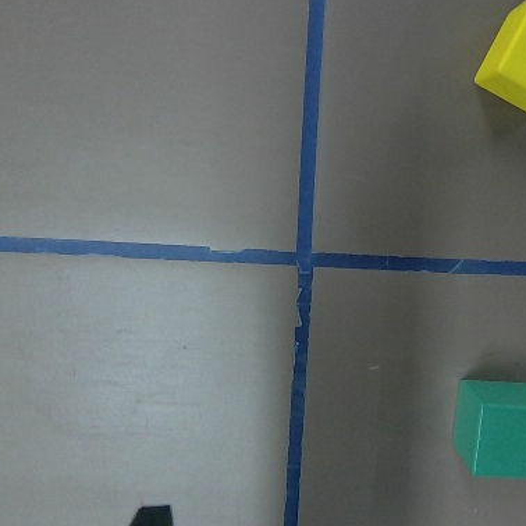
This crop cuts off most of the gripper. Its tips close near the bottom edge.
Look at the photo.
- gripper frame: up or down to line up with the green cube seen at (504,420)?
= down
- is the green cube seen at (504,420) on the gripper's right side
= Yes
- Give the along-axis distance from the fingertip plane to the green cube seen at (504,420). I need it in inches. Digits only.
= 9.5
